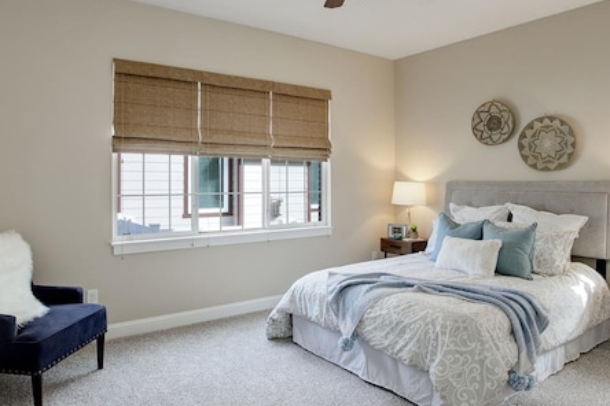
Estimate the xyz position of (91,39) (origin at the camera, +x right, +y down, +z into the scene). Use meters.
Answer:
(-1.69, -1.30, 3.43)

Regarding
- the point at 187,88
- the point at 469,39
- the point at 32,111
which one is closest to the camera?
the point at 32,111

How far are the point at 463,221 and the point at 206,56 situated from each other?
284cm

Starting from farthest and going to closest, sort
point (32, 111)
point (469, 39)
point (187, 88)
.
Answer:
point (469, 39), point (187, 88), point (32, 111)

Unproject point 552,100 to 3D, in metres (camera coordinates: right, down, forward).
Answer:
(2.25, -0.94, 4.17)

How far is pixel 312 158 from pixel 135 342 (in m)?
2.44

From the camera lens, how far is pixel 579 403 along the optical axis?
275cm

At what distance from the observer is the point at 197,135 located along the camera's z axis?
13.0ft

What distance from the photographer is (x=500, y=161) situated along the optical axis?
4.57 m

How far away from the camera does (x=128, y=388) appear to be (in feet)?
9.23

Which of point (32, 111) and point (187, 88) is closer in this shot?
point (32, 111)

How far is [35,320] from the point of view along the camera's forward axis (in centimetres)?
268

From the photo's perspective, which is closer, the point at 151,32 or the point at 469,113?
the point at 151,32

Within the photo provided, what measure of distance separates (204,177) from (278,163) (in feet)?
2.79

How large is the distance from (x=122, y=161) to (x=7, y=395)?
183 centimetres

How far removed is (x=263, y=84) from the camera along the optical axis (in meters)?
4.35

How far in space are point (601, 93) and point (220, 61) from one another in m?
3.31

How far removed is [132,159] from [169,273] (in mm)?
1028

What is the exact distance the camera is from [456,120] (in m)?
4.93

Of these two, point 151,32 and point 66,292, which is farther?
point 151,32

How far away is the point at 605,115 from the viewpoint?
3873 millimetres

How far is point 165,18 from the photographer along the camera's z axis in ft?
12.4

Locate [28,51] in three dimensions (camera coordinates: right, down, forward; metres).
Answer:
(-2.03, -1.12, 3.18)
